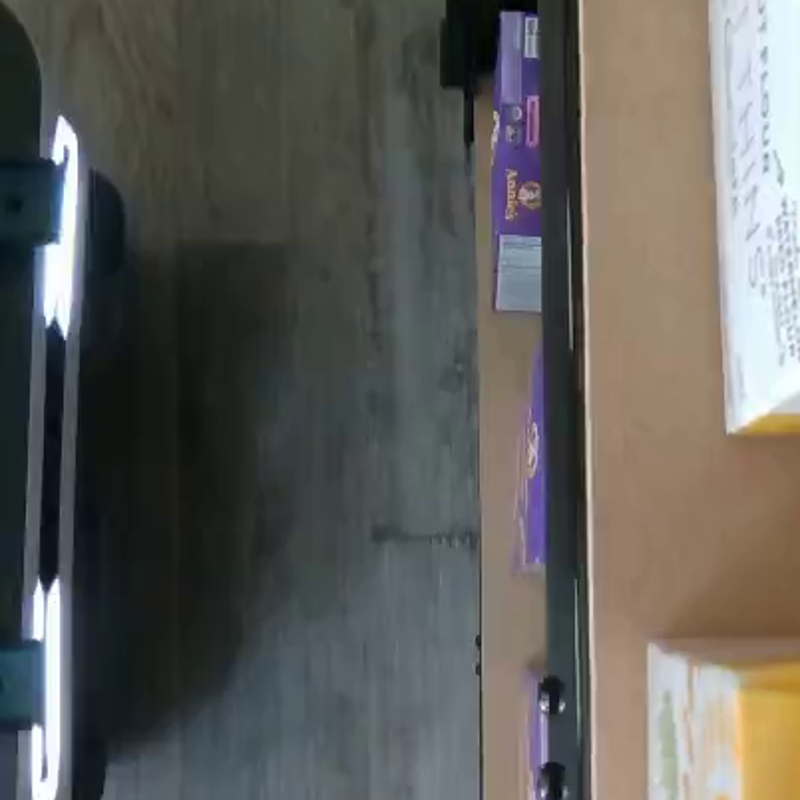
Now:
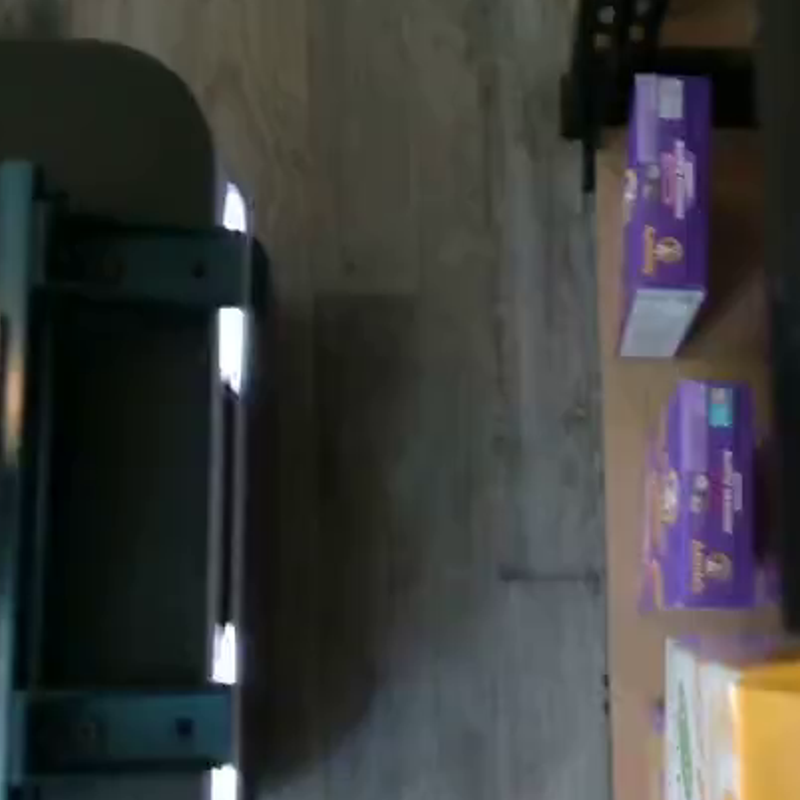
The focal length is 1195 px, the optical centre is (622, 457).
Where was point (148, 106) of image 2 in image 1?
out of view
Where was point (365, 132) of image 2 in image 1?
[234, 73]
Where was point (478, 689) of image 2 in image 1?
[348, 652]
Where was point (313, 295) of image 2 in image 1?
[177, 243]
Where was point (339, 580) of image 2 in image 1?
[202, 539]
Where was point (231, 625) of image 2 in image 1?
[58, 580]
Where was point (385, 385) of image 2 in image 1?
[253, 337]
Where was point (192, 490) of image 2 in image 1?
[8, 435]
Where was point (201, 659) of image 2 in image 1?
[17, 615]
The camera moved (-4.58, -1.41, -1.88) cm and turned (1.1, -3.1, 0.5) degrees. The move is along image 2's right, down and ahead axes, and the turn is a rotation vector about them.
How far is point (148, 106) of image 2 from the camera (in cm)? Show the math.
Same point in image 1: out of view, so can't triangulate
Depth ≈ 66.8 cm
